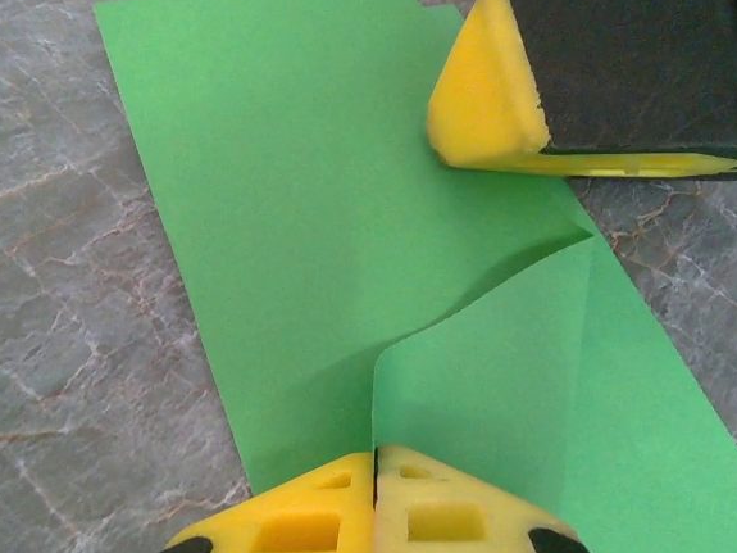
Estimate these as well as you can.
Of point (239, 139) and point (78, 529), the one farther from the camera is point (239, 139).
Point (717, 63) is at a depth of 7.9 centimeters.
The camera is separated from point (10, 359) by 9.7 centimeters.
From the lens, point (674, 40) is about 8.1 centimeters away.
